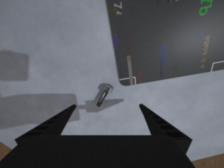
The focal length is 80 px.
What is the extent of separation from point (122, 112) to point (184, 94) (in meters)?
0.115

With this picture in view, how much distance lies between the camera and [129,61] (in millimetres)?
124

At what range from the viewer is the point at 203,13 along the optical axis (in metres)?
0.102

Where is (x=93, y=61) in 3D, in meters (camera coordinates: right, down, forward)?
(-0.029, -0.035, 0.126)

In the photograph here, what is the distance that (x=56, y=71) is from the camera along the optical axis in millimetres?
133

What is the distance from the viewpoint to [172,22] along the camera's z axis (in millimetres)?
106

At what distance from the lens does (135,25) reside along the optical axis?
0.107 metres

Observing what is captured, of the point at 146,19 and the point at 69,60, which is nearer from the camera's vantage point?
the point at 146,19

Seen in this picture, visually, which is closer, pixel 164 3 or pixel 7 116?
pixel 164 3

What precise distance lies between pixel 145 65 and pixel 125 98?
0.214 feet

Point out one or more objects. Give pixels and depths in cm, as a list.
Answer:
- bolt (108,89): 12.7 cm

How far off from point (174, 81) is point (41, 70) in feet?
0.727

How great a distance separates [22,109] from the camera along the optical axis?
161 millimetres

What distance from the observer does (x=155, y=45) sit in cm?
11.6

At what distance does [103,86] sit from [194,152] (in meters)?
0.286

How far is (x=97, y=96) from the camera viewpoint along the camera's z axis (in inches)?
5.85

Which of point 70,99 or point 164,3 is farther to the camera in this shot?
point 70,99

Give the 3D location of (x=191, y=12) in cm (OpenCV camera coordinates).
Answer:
(10.0, -9.0, 10.1)
